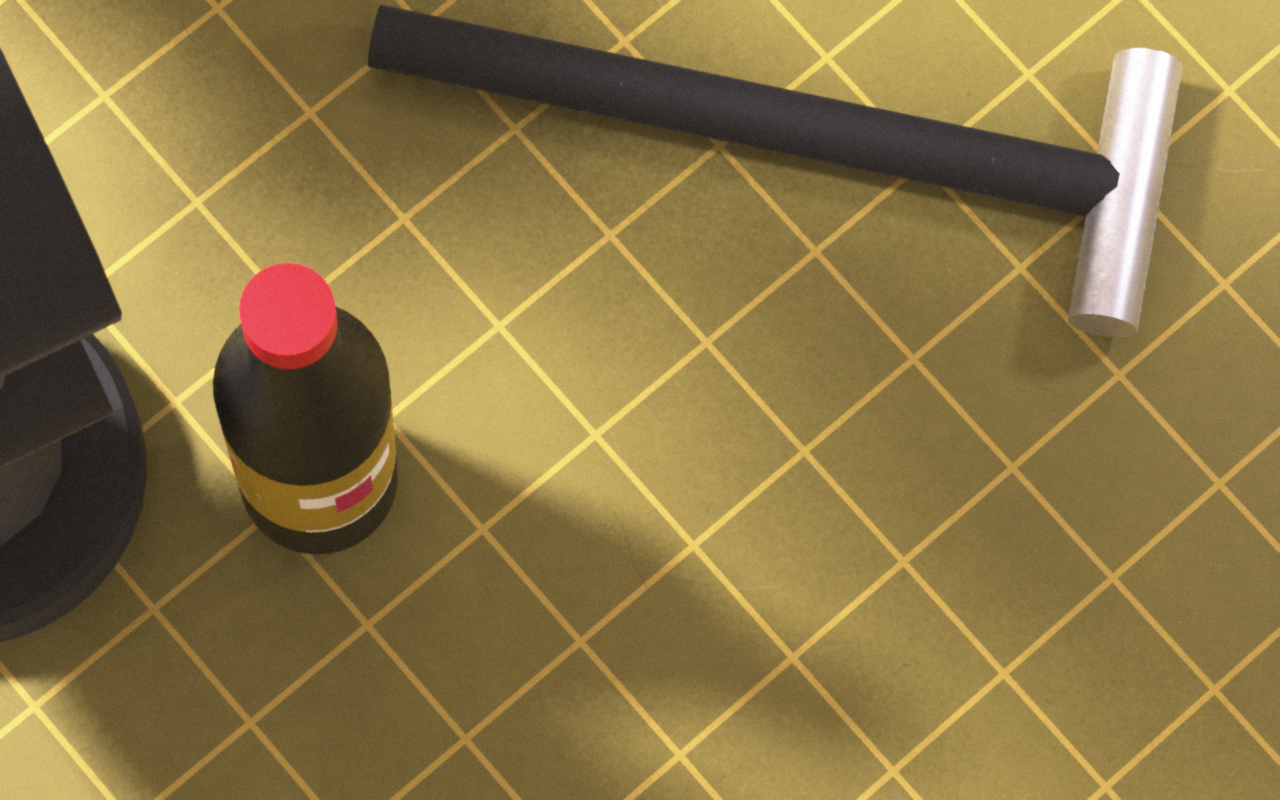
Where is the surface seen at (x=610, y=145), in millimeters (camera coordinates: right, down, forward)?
(-12, -99, 1318)

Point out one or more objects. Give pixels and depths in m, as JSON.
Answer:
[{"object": "bottle", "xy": [306, 414], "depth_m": 1.111}]

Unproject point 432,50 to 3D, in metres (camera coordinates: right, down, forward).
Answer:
(-0.080, -0.135, 1.298)

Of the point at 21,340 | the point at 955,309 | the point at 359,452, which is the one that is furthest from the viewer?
the point at 955,309

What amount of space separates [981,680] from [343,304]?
283 millimetres

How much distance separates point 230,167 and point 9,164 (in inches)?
29.06

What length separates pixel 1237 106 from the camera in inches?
52.57

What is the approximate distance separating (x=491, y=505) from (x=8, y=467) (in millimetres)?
202

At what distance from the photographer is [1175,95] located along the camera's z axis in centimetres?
131.4

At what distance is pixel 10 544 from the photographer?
123.1cm

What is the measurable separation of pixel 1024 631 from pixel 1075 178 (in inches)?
6.91

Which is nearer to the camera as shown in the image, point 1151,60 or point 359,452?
point 359,452

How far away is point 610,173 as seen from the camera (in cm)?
131.5

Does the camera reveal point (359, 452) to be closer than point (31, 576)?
Yes

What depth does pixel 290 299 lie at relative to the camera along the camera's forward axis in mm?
1057

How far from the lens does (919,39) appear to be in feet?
4.38

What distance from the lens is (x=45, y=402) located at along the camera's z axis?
1.08 meters

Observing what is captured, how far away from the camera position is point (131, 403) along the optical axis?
1.25 m
